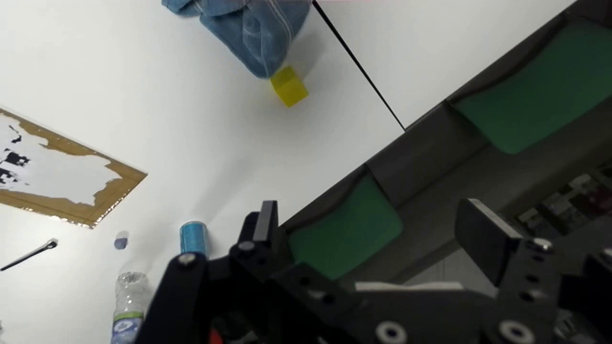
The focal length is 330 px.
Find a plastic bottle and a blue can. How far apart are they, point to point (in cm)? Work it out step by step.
Plastic bottle: pixel (128, 305), depth ≈ 84.5 cm
Blue can: pixel (193, 238), depth ≈ 80.9 cm
Offset in the image plane ≈ 25.5 cm
Depth offset = 84.5 − 80.9 = 3.6 cm
Distance = √(offset in the image plane² + depth offset²) = √(25.5² + 3.6²) = 25.8 cm
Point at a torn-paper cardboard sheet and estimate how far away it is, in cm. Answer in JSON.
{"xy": [57, 167], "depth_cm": 62.5}
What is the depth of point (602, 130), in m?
1.45
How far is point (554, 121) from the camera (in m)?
1.03
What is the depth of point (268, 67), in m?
0.56
